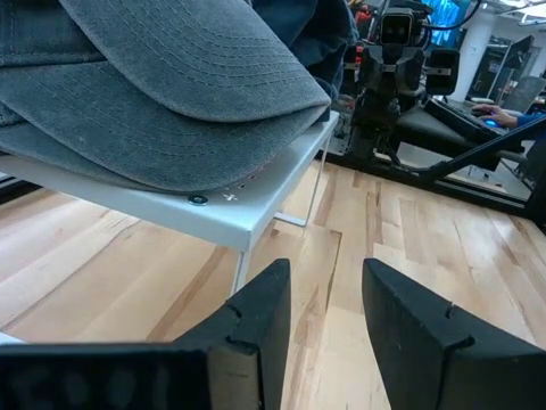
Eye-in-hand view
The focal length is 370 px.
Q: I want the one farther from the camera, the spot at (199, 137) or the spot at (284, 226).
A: spot at (284, 226)
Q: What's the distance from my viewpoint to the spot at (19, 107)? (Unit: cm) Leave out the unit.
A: 16.1
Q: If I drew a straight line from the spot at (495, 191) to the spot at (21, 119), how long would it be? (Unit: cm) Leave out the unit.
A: 75.9
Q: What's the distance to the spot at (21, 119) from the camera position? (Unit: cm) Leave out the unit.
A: 16.7
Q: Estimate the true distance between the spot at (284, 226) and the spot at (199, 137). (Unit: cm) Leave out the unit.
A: 31.0
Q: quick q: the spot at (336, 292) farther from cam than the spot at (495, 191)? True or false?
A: false
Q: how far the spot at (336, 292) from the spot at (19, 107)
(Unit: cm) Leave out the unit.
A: 29.6
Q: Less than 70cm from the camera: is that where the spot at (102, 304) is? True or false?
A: true
